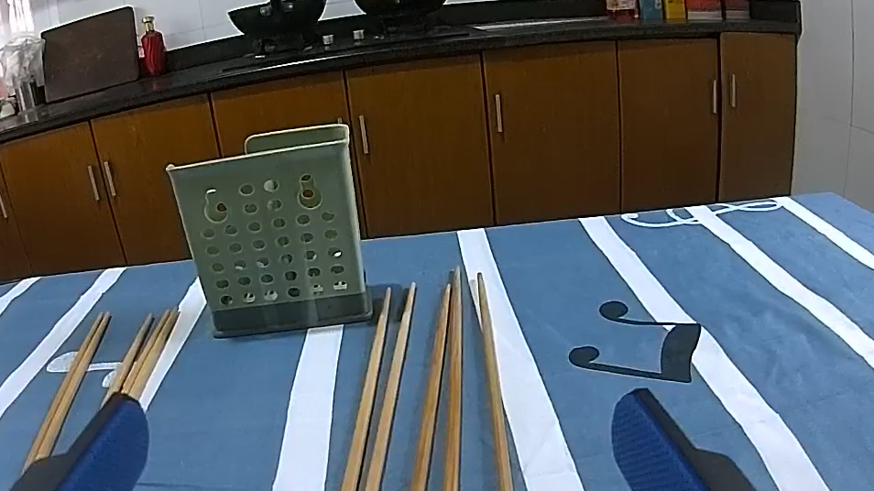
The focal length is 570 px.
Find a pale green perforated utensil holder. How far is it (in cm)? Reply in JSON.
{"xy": [269, 218], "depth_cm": 40.4}
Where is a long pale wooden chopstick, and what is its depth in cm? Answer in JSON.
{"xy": [376, 350], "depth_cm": 39.0}
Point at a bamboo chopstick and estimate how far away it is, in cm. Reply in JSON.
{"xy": [487, 338], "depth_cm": 38.8}
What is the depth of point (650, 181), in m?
1.646
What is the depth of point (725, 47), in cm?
148.2
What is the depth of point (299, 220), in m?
0.408
